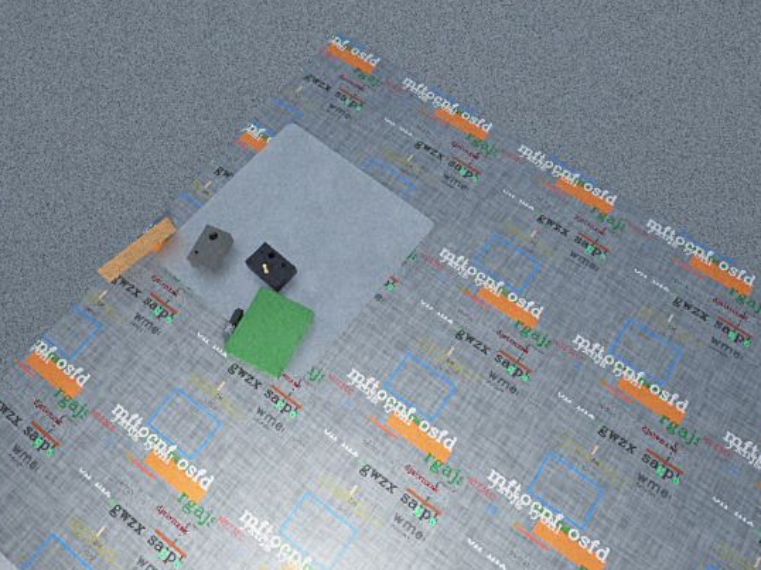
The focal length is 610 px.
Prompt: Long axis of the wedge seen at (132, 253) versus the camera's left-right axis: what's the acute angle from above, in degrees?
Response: 45

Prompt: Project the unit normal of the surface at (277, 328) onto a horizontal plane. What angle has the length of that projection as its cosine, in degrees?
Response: 90

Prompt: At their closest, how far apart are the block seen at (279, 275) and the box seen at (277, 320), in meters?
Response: 0.008

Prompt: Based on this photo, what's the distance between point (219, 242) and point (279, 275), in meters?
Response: 0.120

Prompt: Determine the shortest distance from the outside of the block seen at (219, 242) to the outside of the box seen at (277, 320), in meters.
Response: 0.092

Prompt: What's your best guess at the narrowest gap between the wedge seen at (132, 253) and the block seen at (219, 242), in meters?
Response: 0.061

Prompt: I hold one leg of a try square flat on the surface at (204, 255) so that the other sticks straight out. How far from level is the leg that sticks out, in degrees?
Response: 88

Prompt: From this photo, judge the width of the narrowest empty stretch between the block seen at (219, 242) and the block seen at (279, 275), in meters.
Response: 0.045

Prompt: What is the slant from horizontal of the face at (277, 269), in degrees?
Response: 3

